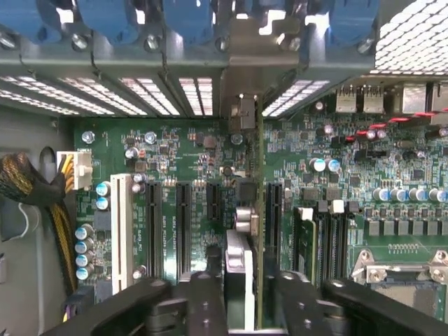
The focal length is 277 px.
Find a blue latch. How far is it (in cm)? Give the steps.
Location: (113, 17)
Edges: (84, 22), (136, 22)
Span in the image = 136 - 84 = 52 px
Real span ≈ 1.3 cm
Depth = focal length × real span / span in the image = 277 × 1.3 / 52 = 6.9 cm
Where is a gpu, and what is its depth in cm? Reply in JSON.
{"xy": [258, 210], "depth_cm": 12.1}
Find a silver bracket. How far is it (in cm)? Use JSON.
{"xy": [263, 46], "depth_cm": 7.7}
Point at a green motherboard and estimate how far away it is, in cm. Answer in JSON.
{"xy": [175, 153], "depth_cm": 18.9}
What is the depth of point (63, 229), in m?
0.175
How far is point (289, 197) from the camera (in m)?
0.193
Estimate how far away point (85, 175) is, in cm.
17.5
